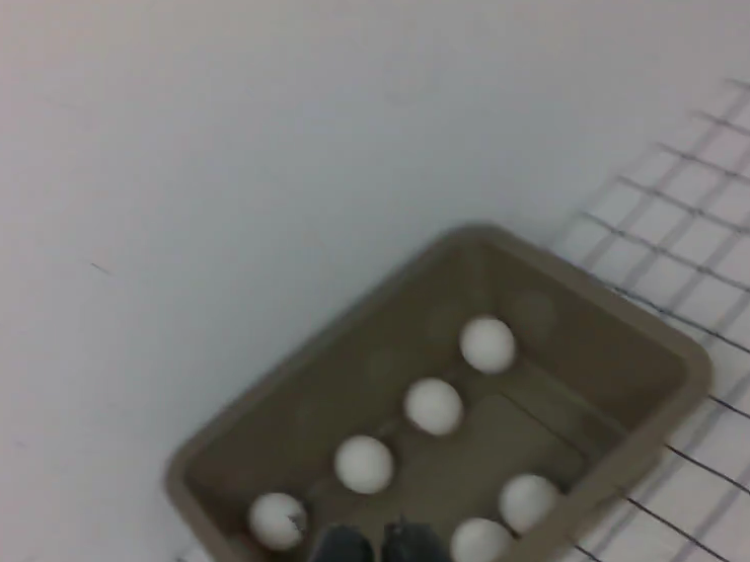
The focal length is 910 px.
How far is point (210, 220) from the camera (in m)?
0.521
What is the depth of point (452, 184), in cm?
64.4
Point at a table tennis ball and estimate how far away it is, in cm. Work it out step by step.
Position in the image: (435, 409)
Opposite edges: (407, 393), (460, 419)
Apparent size = √((460 - 407)² + (419 - 393)²) = 59 px
True size ≈ 4.1 cm
Distance = focal length × true size / apparent size = 910 × 4.1 / 59 = 63.2 cm
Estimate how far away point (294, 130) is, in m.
0.526
